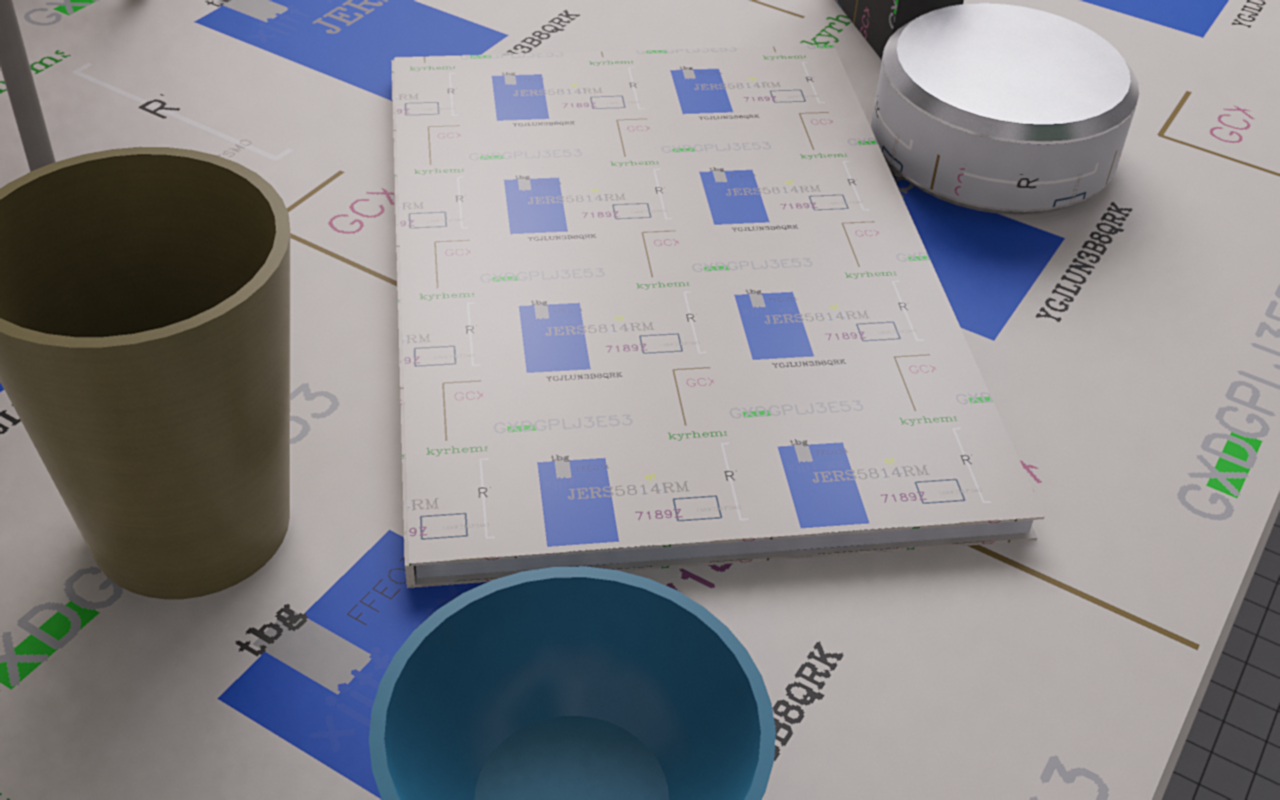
Q: Distance from the book at pixel (673,323) to the can at pixel (1003,108)?
A: 13.5 cm
Q: Distance from the point at (1082,431) to the cup at pixel (167,400)?
A: 24.7 cm
Q: Distance from the point at (257,242) to the point at (448,631)?
A: 9.9 cm
Q: Distance from the point at (930,536) to the point at (852,479)?
A: 2.4 cm
Q: Distance from the point at (55,92) to the point at (1239,656)?
A: 138.8 cm
Q: Depth to the cup at pixel (167,400), please.
A: 30.4 cm
Q: what is distance of the point at (55,92) to the camera
A: 51.6 cm
